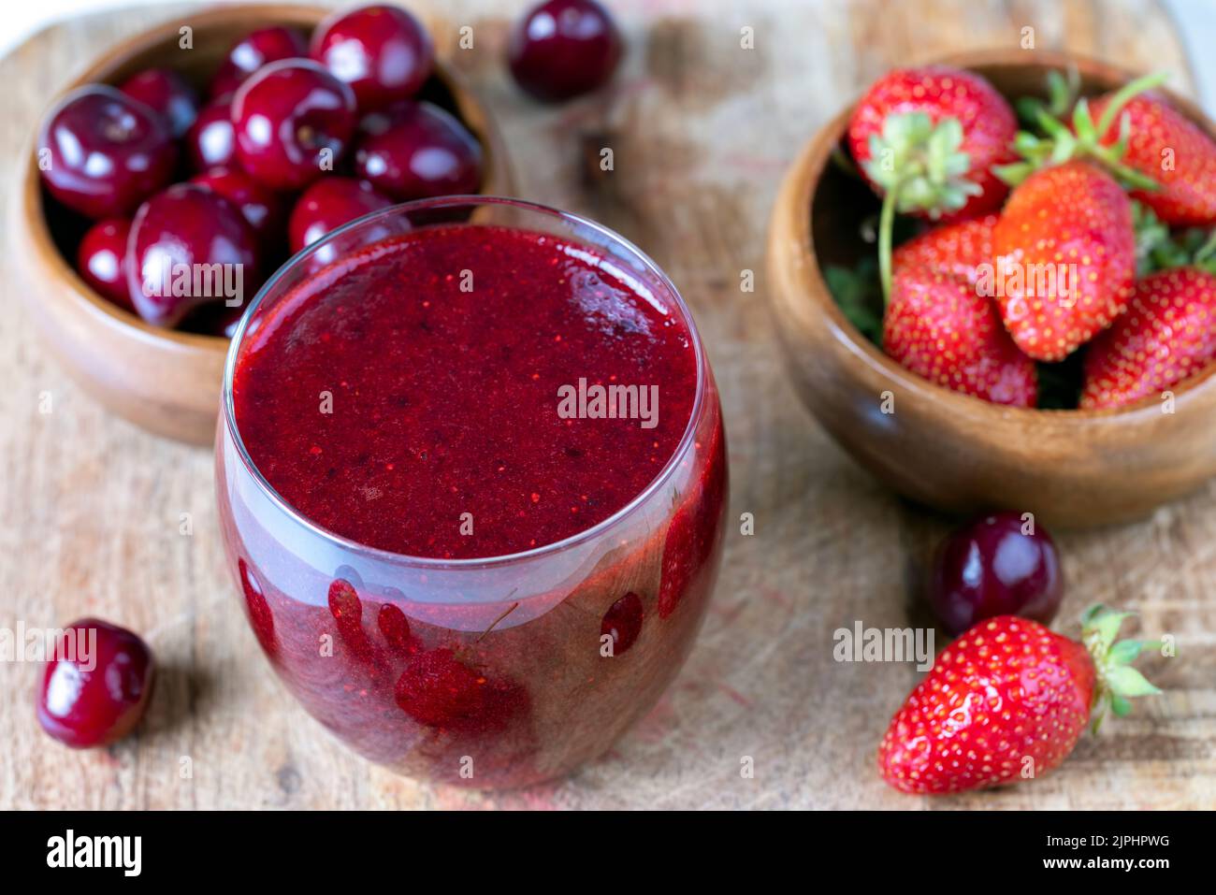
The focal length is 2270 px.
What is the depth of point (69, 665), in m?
0.41
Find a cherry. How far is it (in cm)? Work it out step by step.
Pixel: (189, 254)
Edge pixels: (138, 314), (231, 203)
Span in pixels = √((231 − 138)² + (314 − 203)²) = 145 px
True span ≈ 2.7 cm
Depth = focal length × true span / span in pixels = 2270 × 2.7 / 145 = 42.3 cm
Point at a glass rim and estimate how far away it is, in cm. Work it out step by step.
Pixel: (473, 559)
Edge pixels: (222, 406), (706, 369)
Span in pixels = √((706 − 222)² + (406 − 369)²) = 485 px
True span ≈ 7.6 cm
Depth = focal length × true span / span in pixels = 2270 × 7.6 / 485 = 35.6 cm
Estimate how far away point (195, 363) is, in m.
0.42
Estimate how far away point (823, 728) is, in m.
0.41
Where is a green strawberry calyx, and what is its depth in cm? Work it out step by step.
Pixel: (916, 173)
Edge pixels: (884, 299), (933, 122)
Span in pixels = √((933 − 884)² + (299 − 122)²) = 184 px
True span ≈ 3.6 cm
Depth = focal length × true span / span in pixels = 2270 × 3.6 / 184 = 44.4 cm
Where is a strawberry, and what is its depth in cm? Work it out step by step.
Pixel: (1009, 703)
Edge pixels: (880, 766), (1155, 644)
Span in pixels = √((1155 − 880)² + (766 − 644)²) = 301 px
True span ≈ 5.2 cm
Depth = focal length × true span / span in pixels = 2270 × 5.2 / 301 = 39.2 cm
